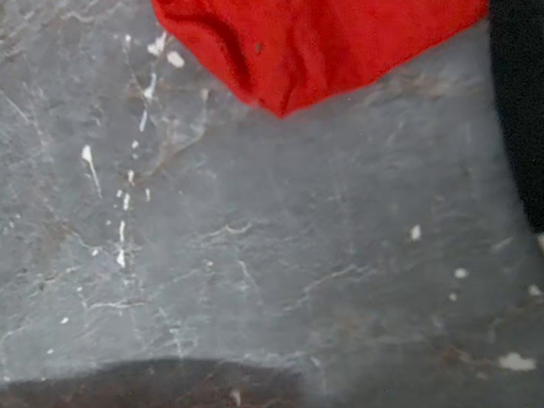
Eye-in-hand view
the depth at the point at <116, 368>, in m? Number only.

0.122

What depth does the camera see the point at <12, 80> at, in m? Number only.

0.137

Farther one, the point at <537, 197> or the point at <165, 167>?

point at <165, 167>

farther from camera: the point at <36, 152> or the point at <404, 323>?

point at <36, 152>

